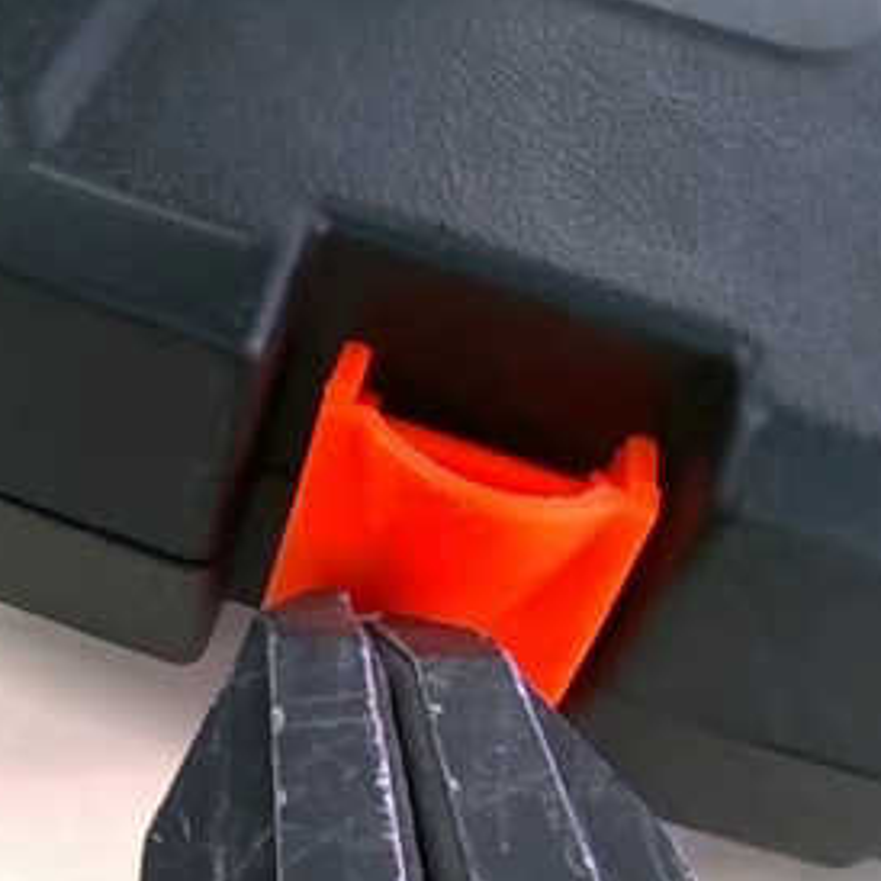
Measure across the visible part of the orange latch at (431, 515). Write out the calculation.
True size ≈ 2.8 cm
Opposite edges: (300, 472), (627, 579)
Size in the image = √((627 - 300)² + (579 - 472)²) = 344 px
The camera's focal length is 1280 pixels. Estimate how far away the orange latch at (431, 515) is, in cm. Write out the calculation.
Distance = focal length × true size / size in the image = 1280 × 2.8 / 344 = 10.4 cm
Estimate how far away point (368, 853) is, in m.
0.065
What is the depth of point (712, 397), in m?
0.101
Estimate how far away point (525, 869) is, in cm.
6.4
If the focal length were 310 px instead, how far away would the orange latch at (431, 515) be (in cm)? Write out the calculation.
Distance = focal length × true size / size in the image = 310 × 2.8 / 344 = 2.5 cm
